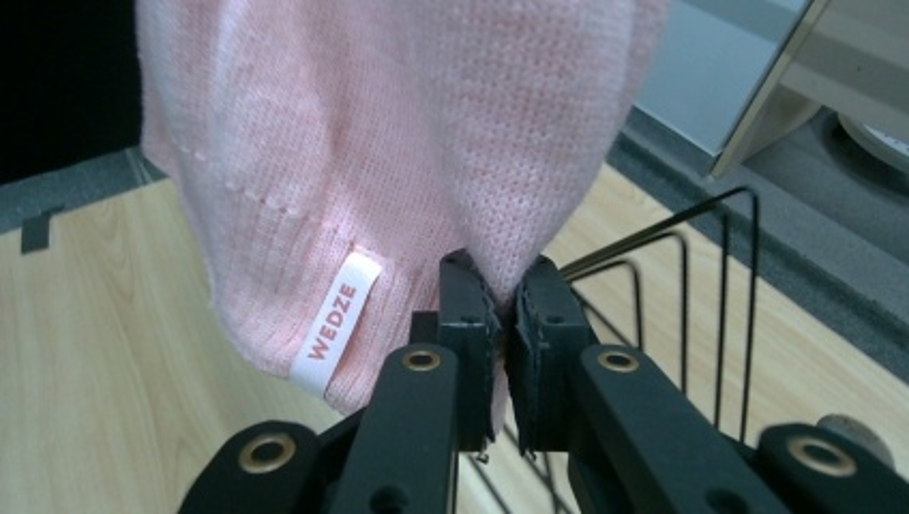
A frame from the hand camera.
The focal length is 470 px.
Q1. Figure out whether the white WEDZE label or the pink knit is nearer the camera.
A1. The pink knit.

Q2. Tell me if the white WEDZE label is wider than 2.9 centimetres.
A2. No.

